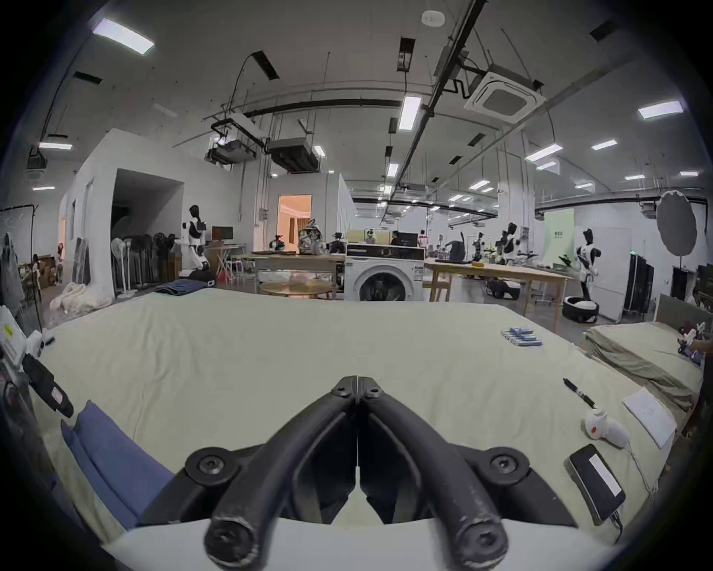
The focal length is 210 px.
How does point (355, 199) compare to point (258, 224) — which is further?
point (355, 199)

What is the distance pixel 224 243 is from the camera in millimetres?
5007

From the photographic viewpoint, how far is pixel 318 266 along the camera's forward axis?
1744 millimetres

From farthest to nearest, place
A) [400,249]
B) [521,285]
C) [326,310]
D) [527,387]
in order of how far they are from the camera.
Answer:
1. [521,285]
2. [400,249]
3. [326,310]
4. [527,387]

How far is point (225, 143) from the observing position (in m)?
4.13

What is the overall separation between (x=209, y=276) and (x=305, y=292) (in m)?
2.79

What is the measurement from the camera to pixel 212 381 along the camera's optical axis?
1.159ft

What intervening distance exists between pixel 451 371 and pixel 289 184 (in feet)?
23.54

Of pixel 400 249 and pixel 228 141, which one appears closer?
pixel 400 249

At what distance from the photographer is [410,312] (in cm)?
90.7

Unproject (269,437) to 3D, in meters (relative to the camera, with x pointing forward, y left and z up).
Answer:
(0.256, 0.136, -0.237)

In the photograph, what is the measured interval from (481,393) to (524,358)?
26.1 cm

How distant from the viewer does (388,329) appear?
716 millimetres

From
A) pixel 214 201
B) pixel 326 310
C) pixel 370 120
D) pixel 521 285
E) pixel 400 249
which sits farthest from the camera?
pixel 370 120

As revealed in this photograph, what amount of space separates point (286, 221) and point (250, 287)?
363.4cm

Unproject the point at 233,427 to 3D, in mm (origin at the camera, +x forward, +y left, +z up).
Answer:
(257, 202, -233)

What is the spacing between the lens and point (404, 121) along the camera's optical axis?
337.7cm

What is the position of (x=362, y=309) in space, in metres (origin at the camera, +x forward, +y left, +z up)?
(0.933, -0.026, -0.106)

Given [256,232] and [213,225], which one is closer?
[213,225]

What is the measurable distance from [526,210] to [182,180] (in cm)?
965.0

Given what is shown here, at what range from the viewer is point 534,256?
346.1 centimetres

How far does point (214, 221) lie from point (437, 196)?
8.26 metres

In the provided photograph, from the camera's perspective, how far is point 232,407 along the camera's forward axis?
300mm
